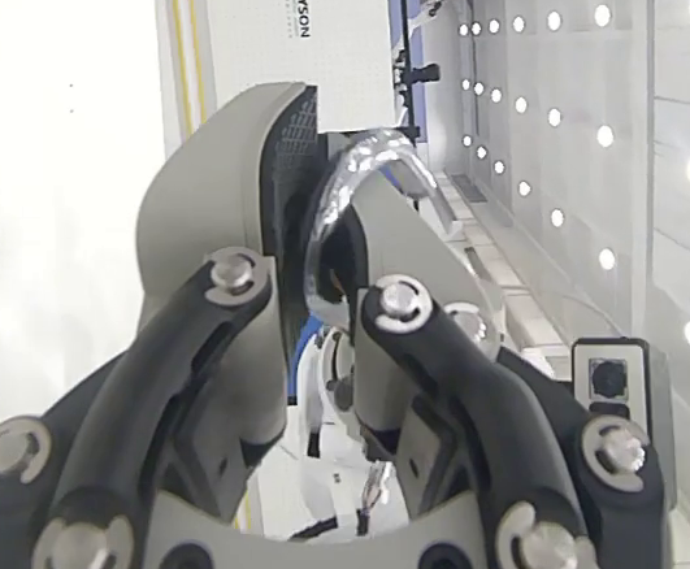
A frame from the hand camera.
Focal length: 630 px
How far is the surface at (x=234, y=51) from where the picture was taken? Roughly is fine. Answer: 315 centimetres
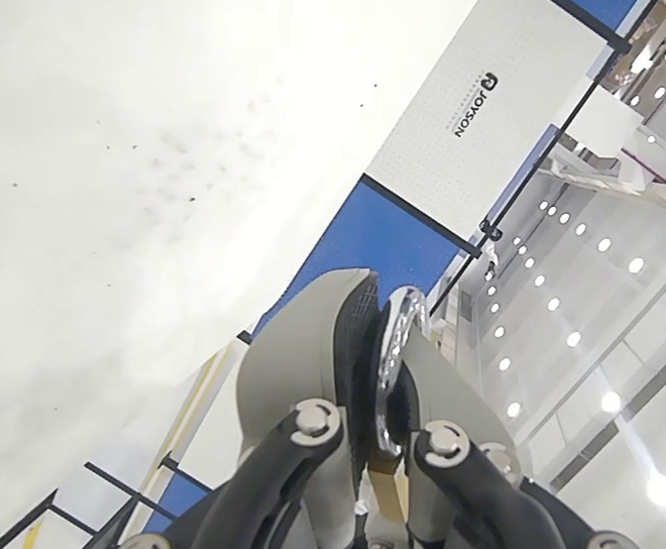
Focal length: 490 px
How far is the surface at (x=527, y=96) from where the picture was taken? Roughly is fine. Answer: 291 centimetres
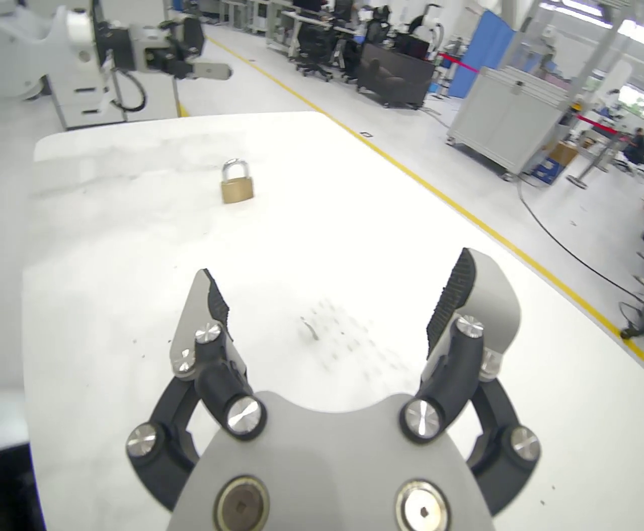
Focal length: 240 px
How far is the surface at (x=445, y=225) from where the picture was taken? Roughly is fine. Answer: 42 centimetres
